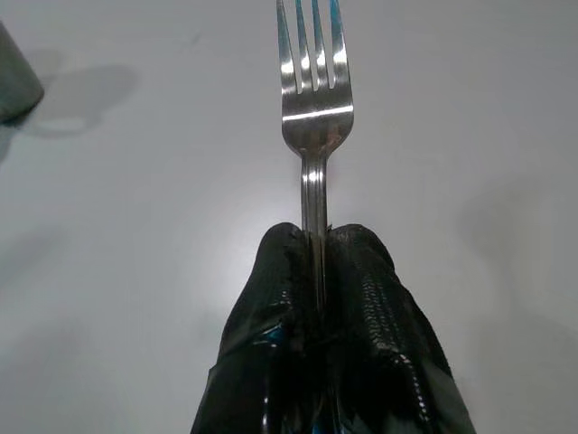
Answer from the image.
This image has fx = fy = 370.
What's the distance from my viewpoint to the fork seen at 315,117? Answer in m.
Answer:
0.114m
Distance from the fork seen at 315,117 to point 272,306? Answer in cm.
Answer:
6.9cm
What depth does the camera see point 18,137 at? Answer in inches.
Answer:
10.9in
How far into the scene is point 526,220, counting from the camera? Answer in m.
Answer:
0.182m
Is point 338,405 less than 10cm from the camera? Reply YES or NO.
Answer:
YES
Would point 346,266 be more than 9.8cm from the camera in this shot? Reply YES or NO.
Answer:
NO
